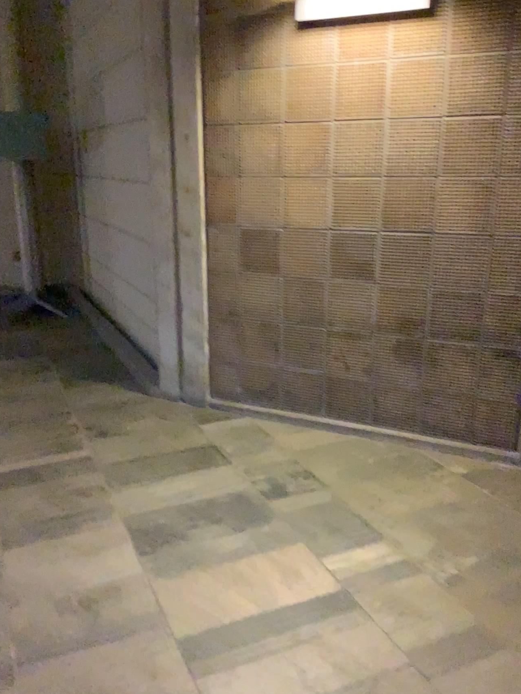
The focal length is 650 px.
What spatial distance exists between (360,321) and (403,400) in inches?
17.8

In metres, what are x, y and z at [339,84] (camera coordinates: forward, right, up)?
(3.00, 0.37, 1.22)

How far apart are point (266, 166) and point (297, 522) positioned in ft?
5.74

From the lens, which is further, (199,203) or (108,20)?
(108,20)

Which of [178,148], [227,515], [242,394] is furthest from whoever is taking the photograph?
[242,394]

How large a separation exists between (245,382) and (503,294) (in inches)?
57.3

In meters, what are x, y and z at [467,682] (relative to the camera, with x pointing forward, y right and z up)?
(1.81, 0.57, -0.93)

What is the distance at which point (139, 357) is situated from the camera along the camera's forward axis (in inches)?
173

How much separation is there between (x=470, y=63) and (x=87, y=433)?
8.34 ft

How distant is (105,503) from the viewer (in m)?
2.72

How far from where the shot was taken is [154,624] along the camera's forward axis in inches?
79.4

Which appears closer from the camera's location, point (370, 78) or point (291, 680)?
point (291, 680)

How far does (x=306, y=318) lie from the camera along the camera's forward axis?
3386 mm

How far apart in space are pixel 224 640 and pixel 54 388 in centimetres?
248

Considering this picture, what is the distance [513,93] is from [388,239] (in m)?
0.80

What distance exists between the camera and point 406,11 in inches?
109

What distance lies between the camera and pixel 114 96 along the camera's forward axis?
463 centimetres

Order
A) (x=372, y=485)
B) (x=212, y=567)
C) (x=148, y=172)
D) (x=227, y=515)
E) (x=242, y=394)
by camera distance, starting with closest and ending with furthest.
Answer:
(x=212, y=567) → (x=227, y=515) → (x=372, y=485) → (x=242, y=394) → (x=148, y=172)

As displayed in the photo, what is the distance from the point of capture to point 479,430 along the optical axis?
314 cm

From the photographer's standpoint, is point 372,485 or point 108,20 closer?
point 372,485

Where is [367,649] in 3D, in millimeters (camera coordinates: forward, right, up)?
(1929, 316, -897)

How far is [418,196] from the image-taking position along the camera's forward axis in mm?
2980

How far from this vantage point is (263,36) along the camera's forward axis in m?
3.10
